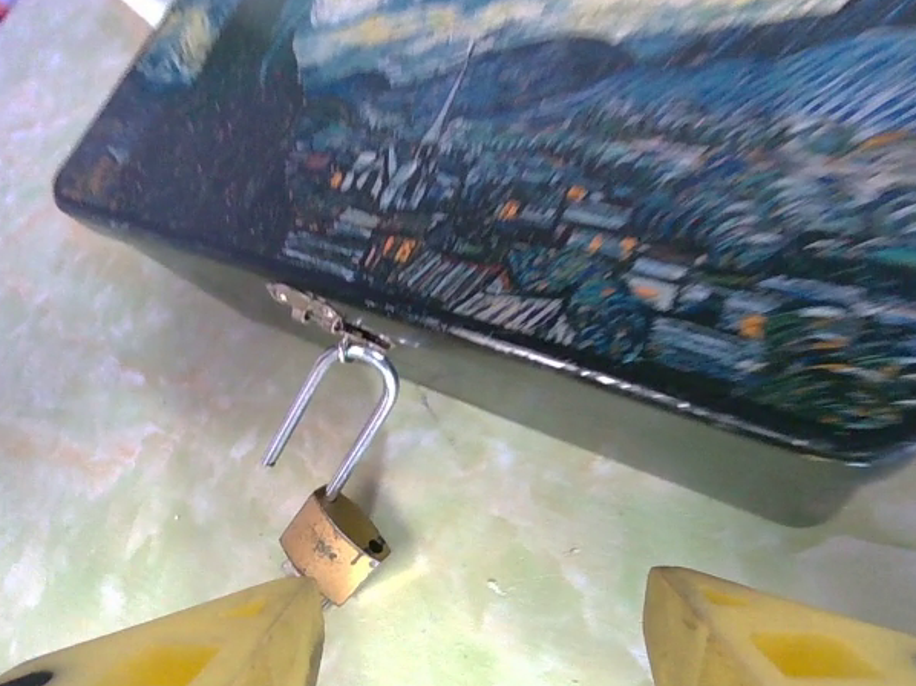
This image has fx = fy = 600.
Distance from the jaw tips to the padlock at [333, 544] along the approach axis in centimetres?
7.1cm
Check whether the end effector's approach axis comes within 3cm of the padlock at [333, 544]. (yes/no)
no
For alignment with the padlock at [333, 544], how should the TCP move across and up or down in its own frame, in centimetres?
4.4cm left / 5.2cm down
